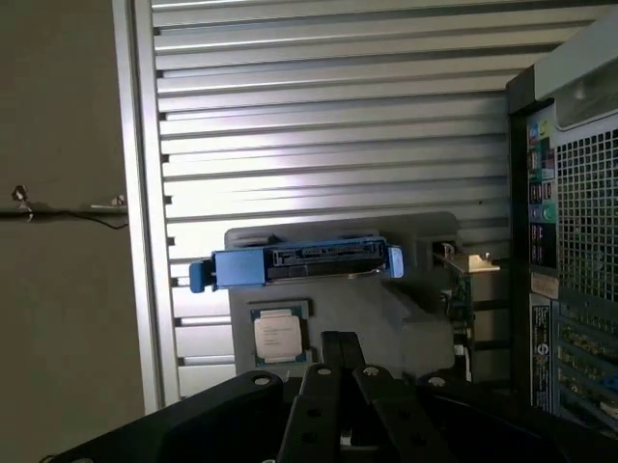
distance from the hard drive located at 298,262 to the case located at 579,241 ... 8.3 inches
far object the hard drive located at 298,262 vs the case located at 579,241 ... The case
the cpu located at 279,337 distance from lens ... 13.4 inches
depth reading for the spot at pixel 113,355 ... 48.0 inches
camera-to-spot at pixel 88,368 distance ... 48.3 inches
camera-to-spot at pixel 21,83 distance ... 47.5 inches
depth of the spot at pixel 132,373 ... 48.0 inches
